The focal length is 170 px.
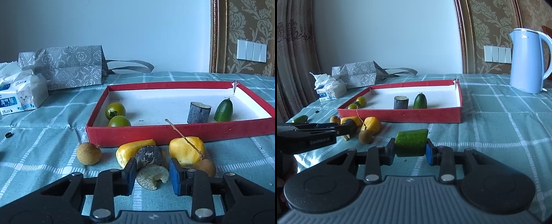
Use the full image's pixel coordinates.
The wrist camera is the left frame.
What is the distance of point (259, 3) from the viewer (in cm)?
53.4

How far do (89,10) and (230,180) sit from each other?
819 millimetres

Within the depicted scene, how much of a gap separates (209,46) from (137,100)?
1.610 ft

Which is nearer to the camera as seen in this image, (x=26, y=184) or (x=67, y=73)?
(x=26, y=184)

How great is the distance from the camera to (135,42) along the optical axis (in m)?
0.73

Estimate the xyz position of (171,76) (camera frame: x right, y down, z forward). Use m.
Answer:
(0.112, -0.119, 0.563)

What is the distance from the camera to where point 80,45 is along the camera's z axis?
0.74 meters

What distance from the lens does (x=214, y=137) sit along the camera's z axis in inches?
8.90

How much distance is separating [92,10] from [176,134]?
0.71 metres

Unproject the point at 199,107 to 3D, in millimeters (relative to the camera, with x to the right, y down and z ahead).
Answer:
(97, -8, 259)

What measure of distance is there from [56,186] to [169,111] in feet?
0.88

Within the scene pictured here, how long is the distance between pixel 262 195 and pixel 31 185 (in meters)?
0.23

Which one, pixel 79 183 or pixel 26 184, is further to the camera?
pixel 26 184

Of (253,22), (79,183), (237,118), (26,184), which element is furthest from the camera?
(253,22)

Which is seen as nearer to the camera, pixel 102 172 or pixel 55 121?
pixel 102 172

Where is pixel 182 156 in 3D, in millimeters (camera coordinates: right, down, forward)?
(51, 50, 189)

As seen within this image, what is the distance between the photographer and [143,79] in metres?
0.54

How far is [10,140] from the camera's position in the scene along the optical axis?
0.872 feet

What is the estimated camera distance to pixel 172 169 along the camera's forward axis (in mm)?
118

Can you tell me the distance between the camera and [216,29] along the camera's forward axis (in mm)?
601

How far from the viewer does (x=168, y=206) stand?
14.7 centimetres

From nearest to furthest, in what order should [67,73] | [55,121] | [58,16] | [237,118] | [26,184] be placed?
[26,184] → [237,118] → [55,121] → [67,73] → [58,16]

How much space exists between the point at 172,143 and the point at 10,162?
24.6 centimetres
